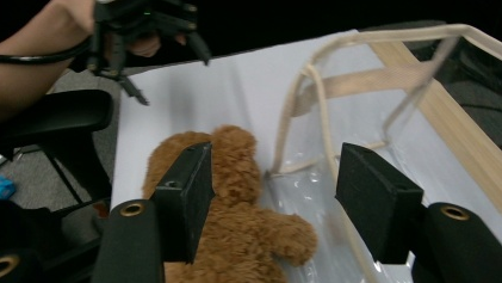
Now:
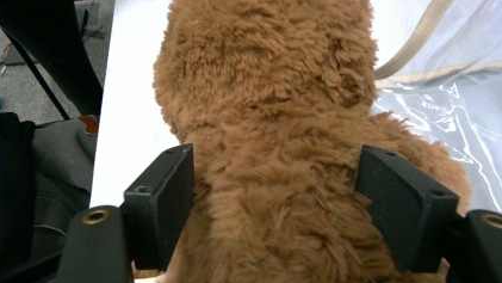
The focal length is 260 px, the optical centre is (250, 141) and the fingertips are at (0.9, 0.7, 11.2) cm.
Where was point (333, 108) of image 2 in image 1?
[222, 208]
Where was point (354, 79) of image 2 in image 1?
[238, 190]
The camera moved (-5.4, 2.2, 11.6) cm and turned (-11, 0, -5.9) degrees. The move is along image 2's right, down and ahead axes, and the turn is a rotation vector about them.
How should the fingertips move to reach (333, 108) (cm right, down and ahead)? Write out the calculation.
In image 1: (222, 208)
Lens distortion: small
Without the rotation = (222, 208) rotated by (11, 0, 5.9) degrees = (219, 154)
Disparity in x = 219 − 333 = -114 px
Pixels from centre = 219 − 250 = -31 px
Depth = (focal length × move right − pixels from centre × move ahead) ÷ disparity = (260 × (-5.4) − (-31) × 11.6) ÷ (-114) = (-1404 − (-359.6)) ÷ (-114) = -1044.4 ÷ (-114) = 9.2 cm
Right of the camera = (x − centre x) × depth ÷ focal length = (333 − 250) × 9.2 ÷ 260 = 2.9 cm
Down from the camera = (y − centre y) × depth ÷ focal length = (108 − 141) × 9.2 ÷ 260 = -1.2 cm
Offset = (right, down, depth) − fingertips = (2.9, -1.2, 9.2) − (0.9, 0.7, 11.2) = (2.0, -1.9, -2.0) cm
Between the fingers? no
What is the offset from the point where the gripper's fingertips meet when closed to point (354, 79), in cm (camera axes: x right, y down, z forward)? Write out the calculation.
In image 1: (238, 190)
Lens distortion: small
Without the rotation = (238, 190) rotated by (11, 0, 5.9) degrees = (236, 138)
Disparity in x = 236 − 354 = -118 px
Pixels from centre = 236 − 250 = -14 px
Depth = (focal length × move right − pixels from centre × move ahead) ÷ disparity = (260 × (-5.4) − (-14) × 11.6) ÷ (-118) = (-1404 − (-162.4)) ÷ (-118) = -1241.6 ÷ (-118) = 10.5 cm
Right of the camera = (x − centre x) × depth ÷ focal length = (354 − 250) × 10.5 ÷ 260 = 4.2 cm
Down from the camera = (y − centre y) × depth ÷ focal length = (79 − 141) × 10.5 ÷ 260 = -2.5 cm
Offset = (right, down, depth) − fingertips = (4.2, -2.5, 10.5) − (0.9, 0.7, 11.2) = (3.3, -3.2, -0.7) cm
Between the fingers? no
